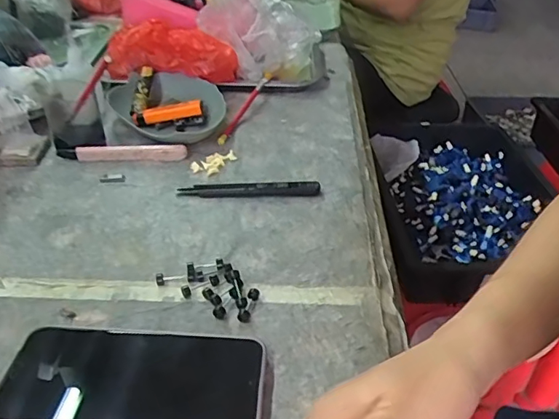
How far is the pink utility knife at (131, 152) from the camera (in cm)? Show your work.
Edges: (61, 153), (188, 152)
Real span across the view ≈ 14.0 cm
Span in the image = √((188 − 61)² + (153 − 152)²) = 127 px
Focal length ≈ 530 px
Depth = focal length × real span ÷ span in the image = 530 × 14.0 ÷ 127 = 58.4 cm
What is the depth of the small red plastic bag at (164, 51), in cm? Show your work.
Edges: (107, 49), (237, 57)
Real span across the view ≈ 17.9 cm
Span in the image = √((237 − 107)² + (57 − 49)²) = 130 px
Depth = focal length × real span ÷ span in the image = 530 × 17.9 ÷ 130 = 73.0 cm
